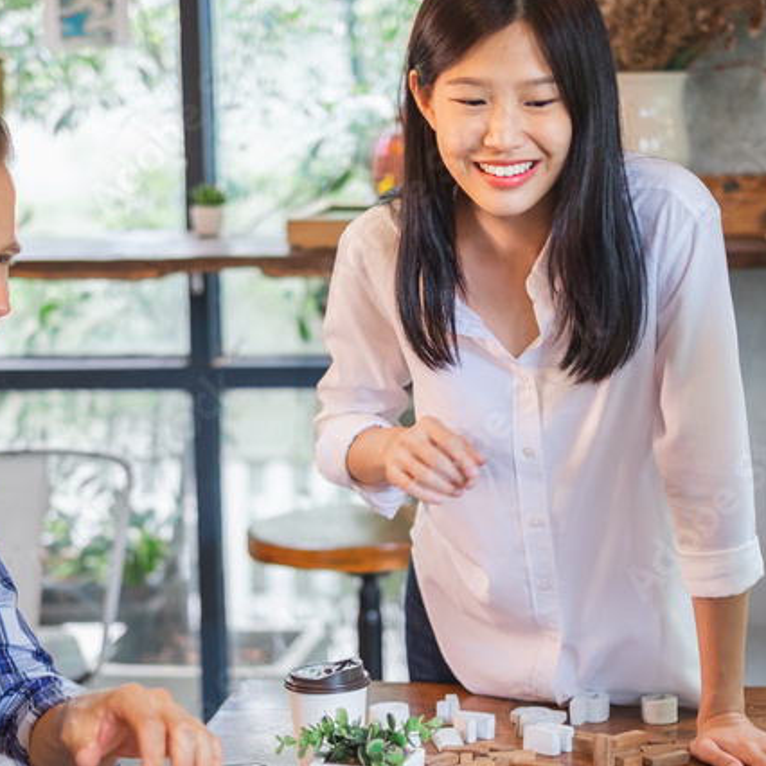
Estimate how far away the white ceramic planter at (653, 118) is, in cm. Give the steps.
Edges: (683, 70), (683, 166)
Actual span ≈ 18.5 cm
Span in pixels = 166 - 70 = 96 px
Focal length ≈ 1710 px
Distance = focal length × actual span / span in pixels = 1710 × 18.5 / 96 = 329.5 cm
